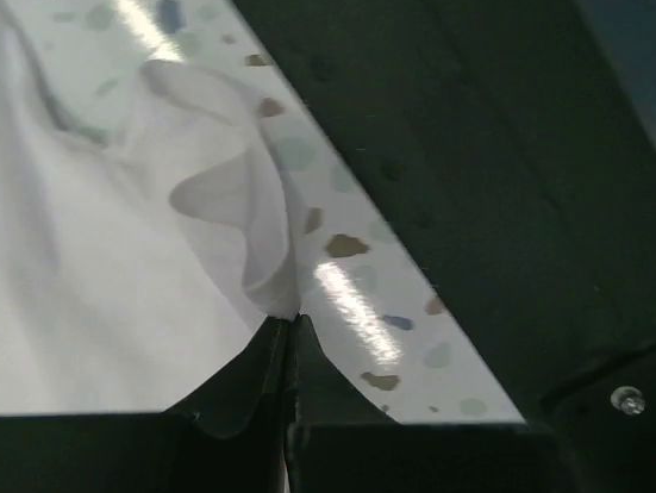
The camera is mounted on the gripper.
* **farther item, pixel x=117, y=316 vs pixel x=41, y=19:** pixel x=117, y=316
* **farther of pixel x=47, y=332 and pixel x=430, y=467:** pixel x=47, y=332
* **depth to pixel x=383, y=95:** 0.20 m
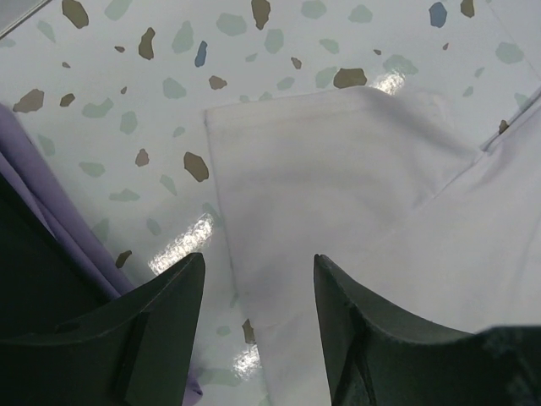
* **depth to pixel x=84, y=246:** 0.20 m
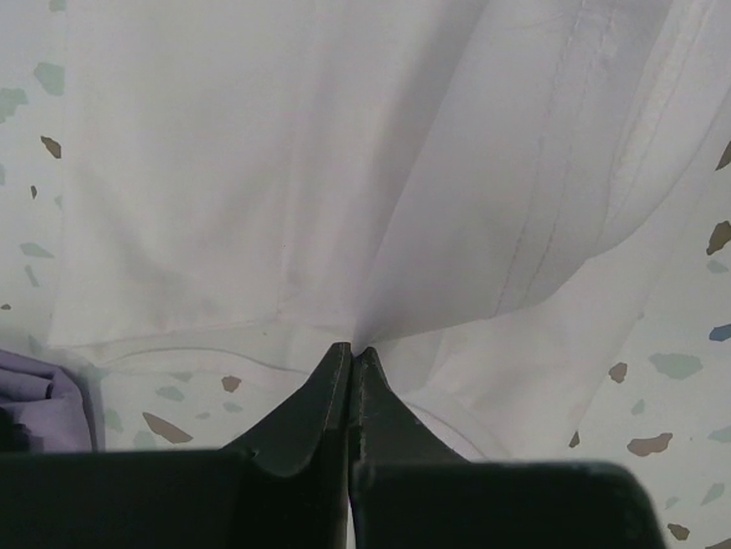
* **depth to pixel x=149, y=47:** 0.18 m
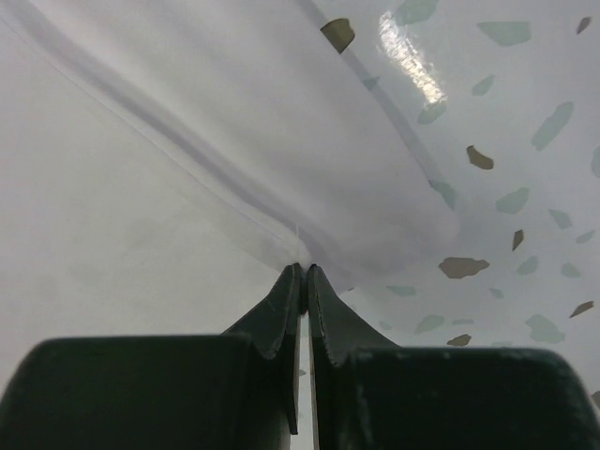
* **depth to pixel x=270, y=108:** 0.14 m
